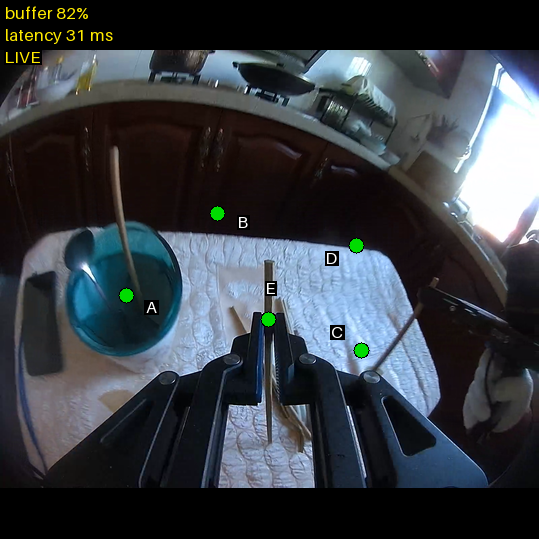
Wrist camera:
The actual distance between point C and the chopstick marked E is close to 12 inches.
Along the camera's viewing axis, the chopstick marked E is 5 inches out.
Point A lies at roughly 7 inches from the camera.
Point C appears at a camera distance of 14 inches.
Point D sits 41 inches from the camera.
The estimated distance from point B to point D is 29 inches.
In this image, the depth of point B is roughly 30 inches.
